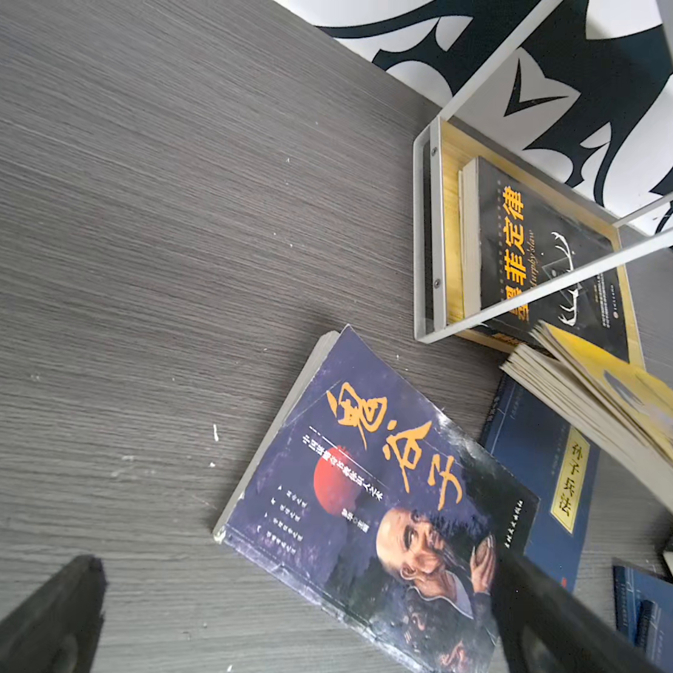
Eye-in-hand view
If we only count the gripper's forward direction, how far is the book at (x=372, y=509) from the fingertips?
about 0.134 meters
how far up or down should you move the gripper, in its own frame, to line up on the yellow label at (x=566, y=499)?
down 0.192 meters
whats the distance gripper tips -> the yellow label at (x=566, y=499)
about 0.378 meters
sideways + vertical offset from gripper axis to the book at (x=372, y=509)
right 0.053 meters and down 0.121 meters
